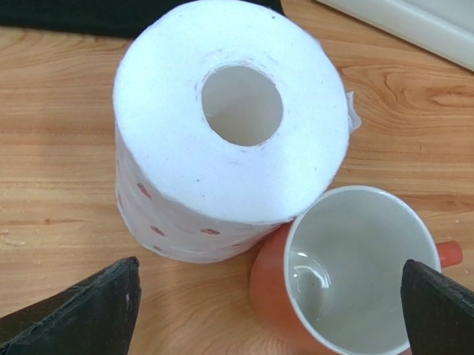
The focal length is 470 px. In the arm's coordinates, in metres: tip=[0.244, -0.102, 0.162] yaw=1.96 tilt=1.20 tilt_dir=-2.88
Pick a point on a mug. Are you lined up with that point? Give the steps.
Mug: pixel (347, 274)
Going straight down, the gripper lands at: (197, 315)
Offset right in the picture ≈ 0.090 m
Offset up in the picture ≈ 0.026 m
Picture right, in the arm's axes = (cos(yaw), sin(yaw)) = (cos(1.96), sin(1.96)) = (-0.379, 0.925)
Picture up, in the arm's axes = (-sin(yaw), cos(yaw)) = (-0.925, -0.379)
Move = offset right * picture right + offset up * picture up = 0.090 * (-0.379, 0.925) + 0.026 * (-0.925, -0.379) = (-0.058, 0.073) m
Goal = tip + move = (0.244, -0.102) + (-0.058, 0.073) = (0.186, -0.029) m
Distance to move = sqrt((-0.058)^2 + 0.073^2) = 0.093 m
Lined up (within 0.02 m)? 0.093 >= 0.02, so no
